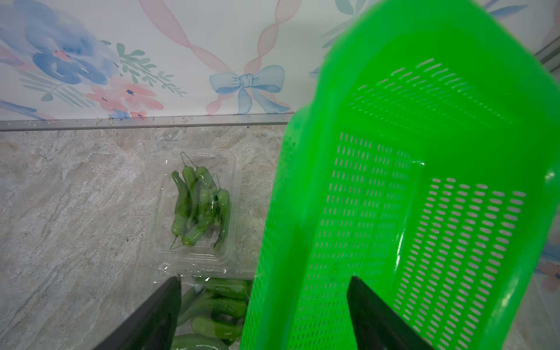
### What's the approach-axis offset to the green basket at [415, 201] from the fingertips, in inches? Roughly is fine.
Still 6 in.

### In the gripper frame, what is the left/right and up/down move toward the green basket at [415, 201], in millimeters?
Move the gripper 189 mm to the right and 53 mm down.

